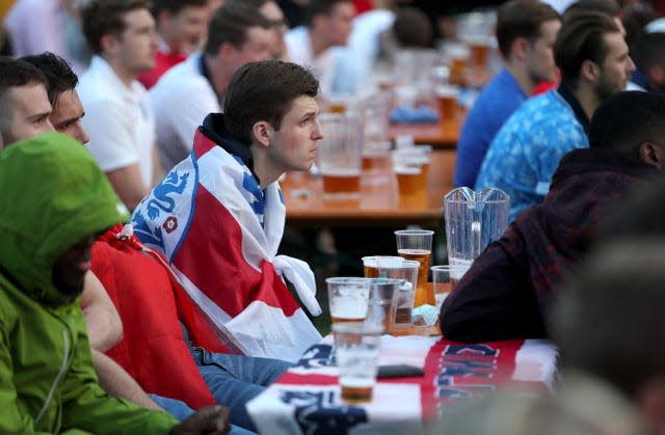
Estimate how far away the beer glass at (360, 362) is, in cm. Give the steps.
Endpoints: (357, 322), (357, 402)
Physical span ≈ 14.5 cm
Apparent span = 402 − 322 = 80 px
Focal length ≈ 2480 px
Depth = focal length × physical span ÷ apparent span = 2480 × 14.5 ÷ 80 = 449.5 cm
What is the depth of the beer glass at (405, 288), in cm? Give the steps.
Endpoints: (403, 259), (395, 329)
Physical span ≈ 17.4 cm
Apparent span = √((403 − 395)² + (329 − 259)²) = 70 px
Depth = focal length × physical span ÷ apparent span = 2480 × 17.4 ÷ 70 = 616.5 cm
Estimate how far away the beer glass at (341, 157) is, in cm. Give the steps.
Endpoints: (341, 113), (337, 193)
Physical span ≈ 34.5 cm
Apparent span = √((341 − 337)² + (193 − 113)²) = 80 px
Depth = focal length × physical span ÷ apparent span = 2480 × 34.5 ÷ 80 = 1069.5 cm
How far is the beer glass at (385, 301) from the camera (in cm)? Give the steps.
Endpoints: (389, 278), (385, 333)
Physical span ≈ 12.3 cm
Apparent span = √((389 − 385)² + (333 − 278)²) = 55 px
Depth = focal length × physical span ÷ apparent span = 2480 × 12.3 ÷ 55 = 554.6 cm
